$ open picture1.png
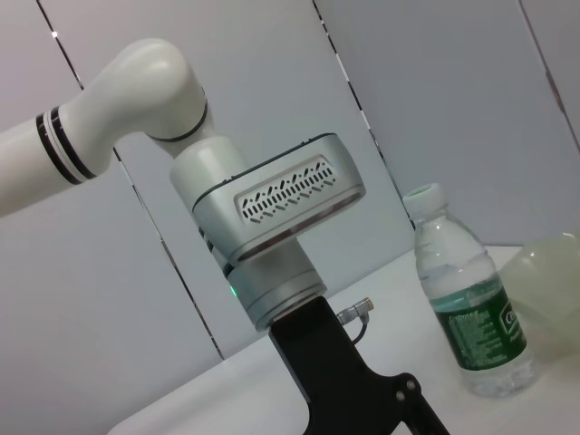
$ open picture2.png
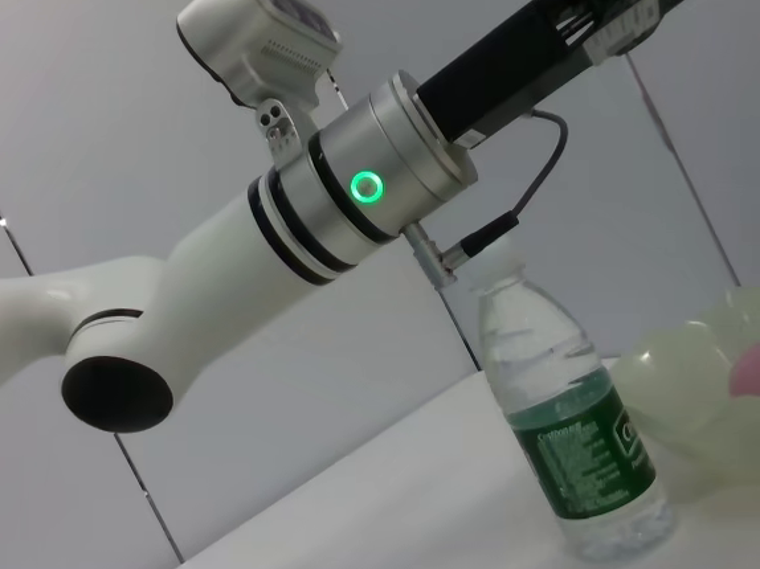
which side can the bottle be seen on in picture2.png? right
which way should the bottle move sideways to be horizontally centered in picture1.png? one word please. left
